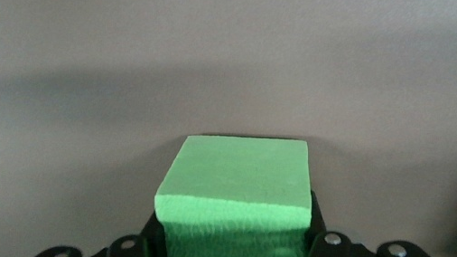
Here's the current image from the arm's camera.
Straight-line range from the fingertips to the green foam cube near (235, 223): 4 centimeters.
